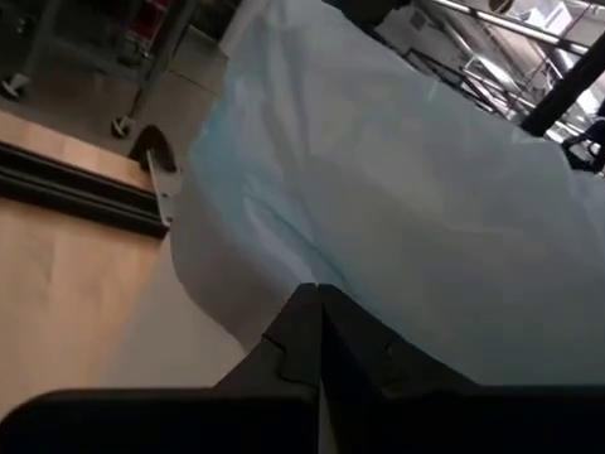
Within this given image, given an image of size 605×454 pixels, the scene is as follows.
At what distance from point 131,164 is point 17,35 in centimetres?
291.1

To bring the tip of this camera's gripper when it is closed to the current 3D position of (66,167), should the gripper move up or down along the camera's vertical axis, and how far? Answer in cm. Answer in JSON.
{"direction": "up", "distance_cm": 8.9}

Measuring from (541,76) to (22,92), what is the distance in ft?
15.229

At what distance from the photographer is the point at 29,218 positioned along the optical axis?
0.387 m

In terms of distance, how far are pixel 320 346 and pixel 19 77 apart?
259.5 cm

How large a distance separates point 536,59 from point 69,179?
16.430ft

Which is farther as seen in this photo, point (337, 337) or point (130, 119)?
point (130, 119)

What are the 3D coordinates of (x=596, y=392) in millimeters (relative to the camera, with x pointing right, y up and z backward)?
(26, -15, -37)

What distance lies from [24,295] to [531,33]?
202.44 inches

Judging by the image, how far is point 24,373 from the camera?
0.888 ft

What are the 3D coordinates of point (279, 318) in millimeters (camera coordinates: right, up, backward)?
(-5, -18, -82)

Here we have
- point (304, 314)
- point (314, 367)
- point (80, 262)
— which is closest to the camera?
point (314, 367)

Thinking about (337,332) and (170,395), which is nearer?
(170,395)

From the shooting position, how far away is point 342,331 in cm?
7.7

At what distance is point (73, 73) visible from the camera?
107.12 inches

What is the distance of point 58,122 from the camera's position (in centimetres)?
214.0

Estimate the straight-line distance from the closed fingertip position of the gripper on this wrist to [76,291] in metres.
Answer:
0.320

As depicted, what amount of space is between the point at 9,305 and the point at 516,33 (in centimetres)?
519.2

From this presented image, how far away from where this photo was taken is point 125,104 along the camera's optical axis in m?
2.857

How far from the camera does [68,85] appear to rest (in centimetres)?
256.2

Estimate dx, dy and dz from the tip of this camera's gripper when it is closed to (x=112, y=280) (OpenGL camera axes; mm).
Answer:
(-191, -32, -279)

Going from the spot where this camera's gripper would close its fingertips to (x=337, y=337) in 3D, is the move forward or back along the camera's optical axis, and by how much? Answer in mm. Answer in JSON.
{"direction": "back", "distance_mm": 31}

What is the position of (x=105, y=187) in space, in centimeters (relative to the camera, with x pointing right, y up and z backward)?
(-23.6, 4.7, -47.6)

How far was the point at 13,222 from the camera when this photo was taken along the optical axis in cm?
37.0

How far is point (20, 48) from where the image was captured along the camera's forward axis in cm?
253.9

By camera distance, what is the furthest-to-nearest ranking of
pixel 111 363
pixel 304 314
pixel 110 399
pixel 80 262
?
pixel 80 262
pixel 111 363
pixel 304 314
pixel 110 399
